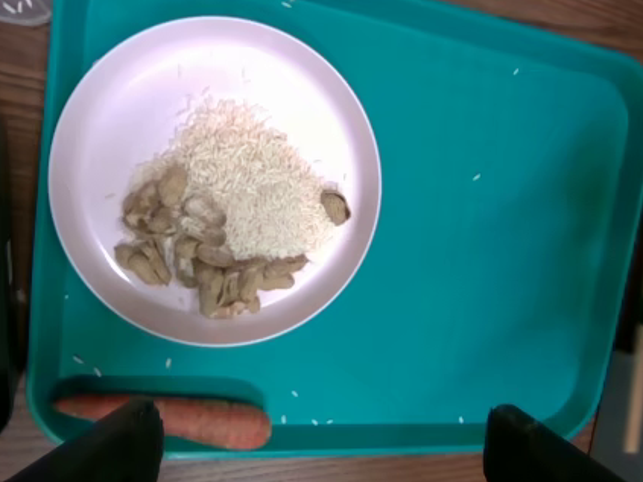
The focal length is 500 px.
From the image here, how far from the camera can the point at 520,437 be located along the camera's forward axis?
7.9 cm

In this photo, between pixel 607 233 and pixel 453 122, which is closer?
pixel 453 122

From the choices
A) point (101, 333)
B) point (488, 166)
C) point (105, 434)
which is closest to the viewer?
point (105, 434)

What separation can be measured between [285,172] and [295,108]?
0.128ft

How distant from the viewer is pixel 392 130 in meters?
0.324

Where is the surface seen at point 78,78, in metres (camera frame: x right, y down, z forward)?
(-0.133, -0.089, 0.270)

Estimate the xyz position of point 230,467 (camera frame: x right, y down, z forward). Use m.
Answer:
(-0.062, 0.153, 0.330)

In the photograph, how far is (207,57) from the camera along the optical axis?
0.280 meters

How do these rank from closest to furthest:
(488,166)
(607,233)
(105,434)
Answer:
(105,434) < (488,166) < (607,233)

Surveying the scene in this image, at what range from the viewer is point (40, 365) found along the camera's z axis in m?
0.276

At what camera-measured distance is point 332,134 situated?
306 mm

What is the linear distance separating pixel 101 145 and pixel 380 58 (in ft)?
0.579

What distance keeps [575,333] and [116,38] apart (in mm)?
386

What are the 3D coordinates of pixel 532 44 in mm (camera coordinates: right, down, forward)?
(144, -133, 335)

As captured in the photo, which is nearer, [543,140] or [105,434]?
[105,434]

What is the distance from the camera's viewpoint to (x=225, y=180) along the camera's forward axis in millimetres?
283

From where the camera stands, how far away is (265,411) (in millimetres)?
328

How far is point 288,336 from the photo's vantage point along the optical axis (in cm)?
32.5

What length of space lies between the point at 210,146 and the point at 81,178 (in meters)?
0.072

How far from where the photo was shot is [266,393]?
1.071 feet

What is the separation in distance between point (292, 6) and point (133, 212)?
153mm

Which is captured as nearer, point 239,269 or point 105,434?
point 105,434

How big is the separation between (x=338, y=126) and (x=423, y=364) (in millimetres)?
180
